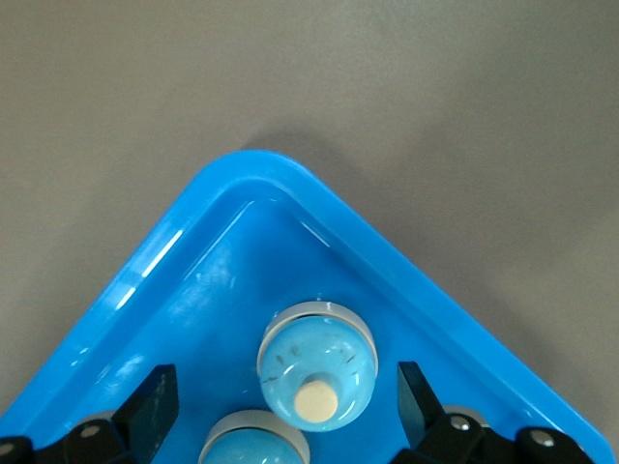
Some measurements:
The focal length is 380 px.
Operator: distance from camera to the blue bell? Round it.
Robot: 17cm.
